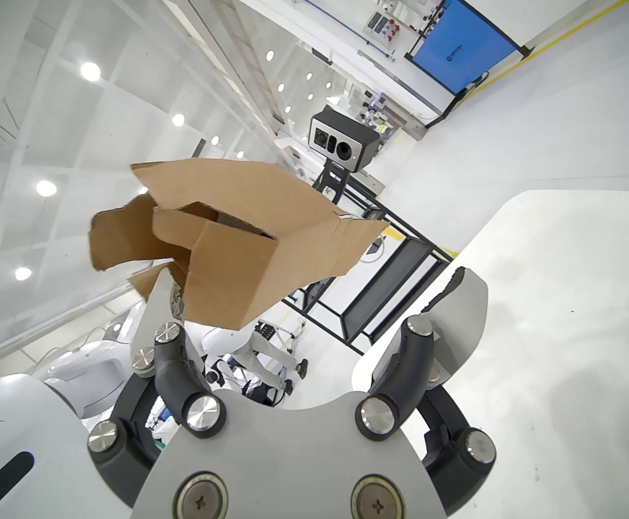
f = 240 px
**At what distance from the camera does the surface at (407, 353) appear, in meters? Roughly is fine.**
Estimated at 0.07 meters.

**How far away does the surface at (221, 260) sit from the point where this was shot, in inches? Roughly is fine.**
Around 5 inches.

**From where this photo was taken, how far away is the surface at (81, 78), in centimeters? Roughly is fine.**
I'd estimate 258 centimeters.

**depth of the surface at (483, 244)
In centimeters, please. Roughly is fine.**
Depth: 49 centimeters.

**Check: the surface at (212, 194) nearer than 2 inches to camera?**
No.

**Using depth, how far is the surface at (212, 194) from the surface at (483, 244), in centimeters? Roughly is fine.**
About 57 centimeters, straight-line.

